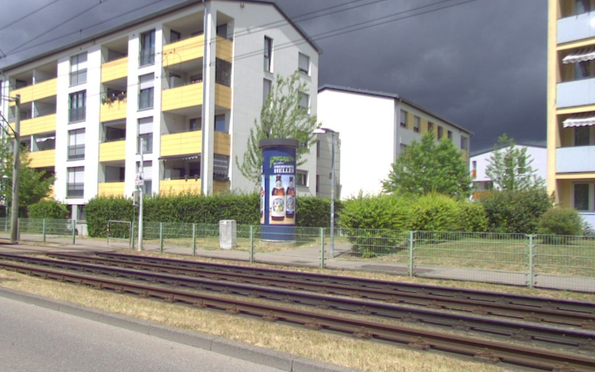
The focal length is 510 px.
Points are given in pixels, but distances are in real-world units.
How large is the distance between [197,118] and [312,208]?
12203 millimetres

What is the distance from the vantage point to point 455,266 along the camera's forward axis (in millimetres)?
14670

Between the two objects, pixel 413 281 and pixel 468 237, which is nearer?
pixel 413 281

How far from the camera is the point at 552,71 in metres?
23.1

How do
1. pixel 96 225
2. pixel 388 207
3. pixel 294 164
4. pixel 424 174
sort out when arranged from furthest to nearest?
pixel 424 174 → pixel 96 225 → pixel 294 164 → pixel 388 207

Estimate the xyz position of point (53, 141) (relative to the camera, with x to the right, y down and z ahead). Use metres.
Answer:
(-20.72, -3.76, 40.66)

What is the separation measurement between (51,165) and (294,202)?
84.4 feet

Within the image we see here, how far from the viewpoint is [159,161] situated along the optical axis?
30.4 m

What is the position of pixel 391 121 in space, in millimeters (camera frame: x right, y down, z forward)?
(7239, -4958, 41622)

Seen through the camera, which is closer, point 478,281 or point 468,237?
point 478,281

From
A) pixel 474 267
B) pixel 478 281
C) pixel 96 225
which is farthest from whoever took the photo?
pixel 96 225

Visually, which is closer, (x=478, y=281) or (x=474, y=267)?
(x=478, y=281)

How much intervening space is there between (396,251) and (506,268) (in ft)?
12.0

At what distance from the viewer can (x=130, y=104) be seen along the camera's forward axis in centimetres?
3216

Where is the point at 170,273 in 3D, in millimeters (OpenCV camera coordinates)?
(-3337, 2228, 12882)

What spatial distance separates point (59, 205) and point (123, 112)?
7.29m

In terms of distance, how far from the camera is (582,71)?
77.8 ft

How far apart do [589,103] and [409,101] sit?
21.1m

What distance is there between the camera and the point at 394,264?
15.0 metres

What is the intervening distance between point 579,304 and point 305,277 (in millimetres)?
5522

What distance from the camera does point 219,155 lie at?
29426mm

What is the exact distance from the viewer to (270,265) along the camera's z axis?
14856mm

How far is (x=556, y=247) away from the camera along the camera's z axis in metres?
16.6
